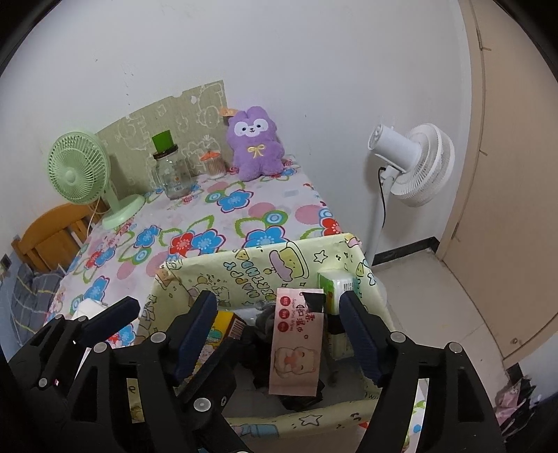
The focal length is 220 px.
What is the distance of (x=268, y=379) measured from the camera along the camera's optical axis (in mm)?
176

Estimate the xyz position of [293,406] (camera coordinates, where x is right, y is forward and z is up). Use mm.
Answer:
(14, 142, -143)

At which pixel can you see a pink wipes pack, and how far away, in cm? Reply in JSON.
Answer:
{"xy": [296, 345], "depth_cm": 15.6}

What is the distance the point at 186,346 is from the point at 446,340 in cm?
118.5

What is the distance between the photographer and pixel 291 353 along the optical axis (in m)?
0.154

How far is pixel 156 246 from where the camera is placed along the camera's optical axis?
0.396 meters

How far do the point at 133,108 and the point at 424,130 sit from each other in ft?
3.015

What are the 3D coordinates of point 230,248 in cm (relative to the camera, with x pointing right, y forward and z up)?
(-7.8, 35.5, -1.6)

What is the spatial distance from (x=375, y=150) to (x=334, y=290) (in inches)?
21.90

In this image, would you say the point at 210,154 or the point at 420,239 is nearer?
the point at 210,154

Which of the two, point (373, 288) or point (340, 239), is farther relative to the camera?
point (340, 239)

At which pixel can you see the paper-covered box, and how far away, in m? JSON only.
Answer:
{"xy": [265, 265], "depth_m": 0.205}

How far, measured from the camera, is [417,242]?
3.611 ft

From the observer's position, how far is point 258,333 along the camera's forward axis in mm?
190

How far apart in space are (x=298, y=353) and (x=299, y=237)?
8.61 inches

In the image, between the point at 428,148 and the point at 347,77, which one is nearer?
the point at 428,148

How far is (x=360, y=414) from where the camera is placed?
8.4cm

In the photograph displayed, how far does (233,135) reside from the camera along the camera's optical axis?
0.525 m

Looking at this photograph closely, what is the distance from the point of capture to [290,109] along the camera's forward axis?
57.7 cm
